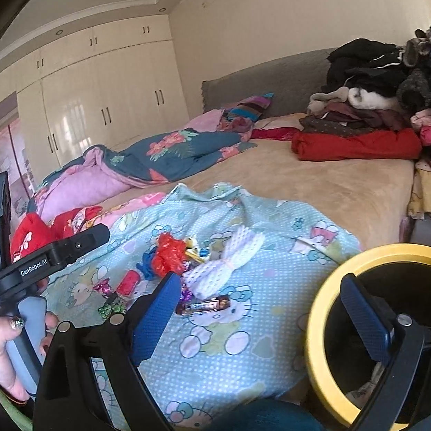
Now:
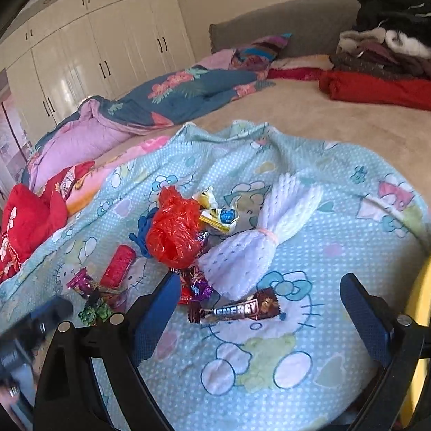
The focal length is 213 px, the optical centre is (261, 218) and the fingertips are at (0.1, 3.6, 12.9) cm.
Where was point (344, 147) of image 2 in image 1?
[289, 204]
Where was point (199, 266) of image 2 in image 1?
[184, 279]
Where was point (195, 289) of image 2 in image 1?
[181, 295]
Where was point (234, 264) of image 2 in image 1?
[203, 278]
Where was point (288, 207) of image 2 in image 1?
[240, 246]
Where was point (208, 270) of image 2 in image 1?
[188, 281]
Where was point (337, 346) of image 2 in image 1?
[267, 330]
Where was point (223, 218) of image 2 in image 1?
[201, 254]
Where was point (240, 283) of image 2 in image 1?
[207, 288]
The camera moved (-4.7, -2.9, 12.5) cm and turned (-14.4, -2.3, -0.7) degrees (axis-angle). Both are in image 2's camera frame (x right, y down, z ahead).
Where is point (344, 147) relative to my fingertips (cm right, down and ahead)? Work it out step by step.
In image 1: (289, 204)
Lens distortion: too large to triangulate
Depth by eye ≈ 28.8 cm
Right of the camera ≈ 12.4 cm
Down from the camera ≈ -10.6 cm
Offset = (right, down, depth) - fingertips = (12.4, -10.6, 28.8) - (0.1, 3.6, 12.9) = (12.3, -14.2, 15.9) cm
Between the fingers? no
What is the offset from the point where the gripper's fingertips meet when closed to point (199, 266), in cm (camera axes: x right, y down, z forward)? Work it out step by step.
In image 1: (184, 279)
Lens distortion: too large to triangulate
Depth by eye ≈ 18.1 cm
Right of the camera ≈ -5.5 cm
Down from the camera ≈ 4.3 cm
Offset = (right, down, depth) - fingertips = (-5.5, 4.3, 18.1) - (0.1, 3.6, 12.9) = (-5.6, 0.7, 5.2) cm
Between the fingers? no
